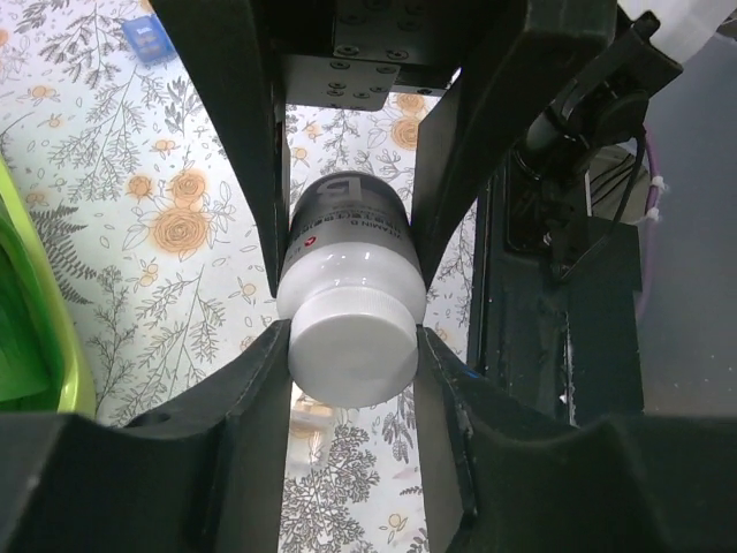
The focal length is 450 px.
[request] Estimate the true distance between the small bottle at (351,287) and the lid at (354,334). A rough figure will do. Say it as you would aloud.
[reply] fourteen millimetres
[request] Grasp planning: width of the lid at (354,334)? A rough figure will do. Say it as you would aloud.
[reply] thirty-six millimetres
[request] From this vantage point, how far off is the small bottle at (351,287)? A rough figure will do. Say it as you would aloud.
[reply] one hundred thirty millimetres
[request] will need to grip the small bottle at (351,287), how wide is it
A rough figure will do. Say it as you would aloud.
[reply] forty-seven millimetres
